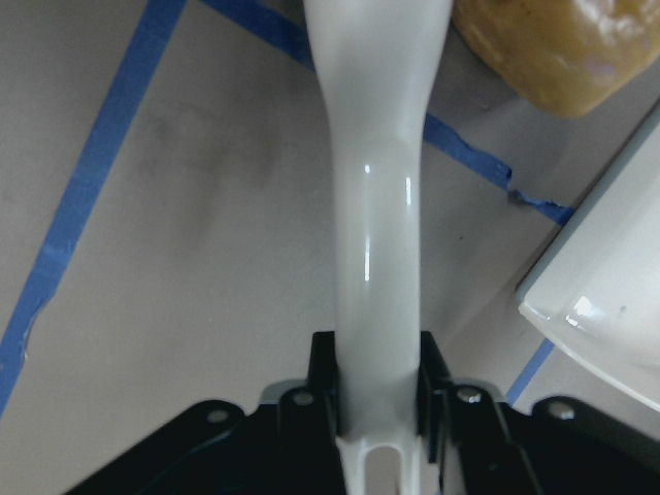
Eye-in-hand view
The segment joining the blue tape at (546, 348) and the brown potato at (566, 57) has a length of 17 cm.
